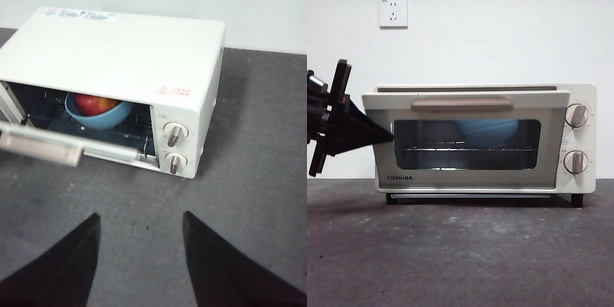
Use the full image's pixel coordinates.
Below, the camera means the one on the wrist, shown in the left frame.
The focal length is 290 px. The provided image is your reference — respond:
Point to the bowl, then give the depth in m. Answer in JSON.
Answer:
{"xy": [98, 117], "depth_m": 0.452}

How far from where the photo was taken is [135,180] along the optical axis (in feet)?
1.799

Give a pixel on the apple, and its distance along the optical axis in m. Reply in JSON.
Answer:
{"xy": [95, 103], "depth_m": 0.449}

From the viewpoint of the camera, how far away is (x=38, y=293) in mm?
67

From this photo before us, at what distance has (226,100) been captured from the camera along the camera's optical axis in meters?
0.654

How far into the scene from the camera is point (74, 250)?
3.44 inches

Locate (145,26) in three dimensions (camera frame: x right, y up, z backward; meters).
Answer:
(-0.013, 0.211, -0.479)

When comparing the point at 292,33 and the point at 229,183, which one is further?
the point at 292,33

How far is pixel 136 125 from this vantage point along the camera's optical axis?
1.899ft

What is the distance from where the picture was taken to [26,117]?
0.527 m

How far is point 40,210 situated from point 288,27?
672 millimetres

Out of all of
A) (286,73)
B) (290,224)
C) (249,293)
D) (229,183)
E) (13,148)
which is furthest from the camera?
(286,73)

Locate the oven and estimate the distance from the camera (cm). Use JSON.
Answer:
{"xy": [110, 52], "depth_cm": 44.6}

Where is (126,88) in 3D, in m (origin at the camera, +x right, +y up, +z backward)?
(-0.038, 0.090, -0.397)

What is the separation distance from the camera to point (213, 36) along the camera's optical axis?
453mm

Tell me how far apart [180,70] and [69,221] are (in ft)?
1.040

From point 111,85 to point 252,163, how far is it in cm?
31.2

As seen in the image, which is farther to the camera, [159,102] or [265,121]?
[265,121]

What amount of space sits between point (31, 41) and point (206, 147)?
14.71 inches

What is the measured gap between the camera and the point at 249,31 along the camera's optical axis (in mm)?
710
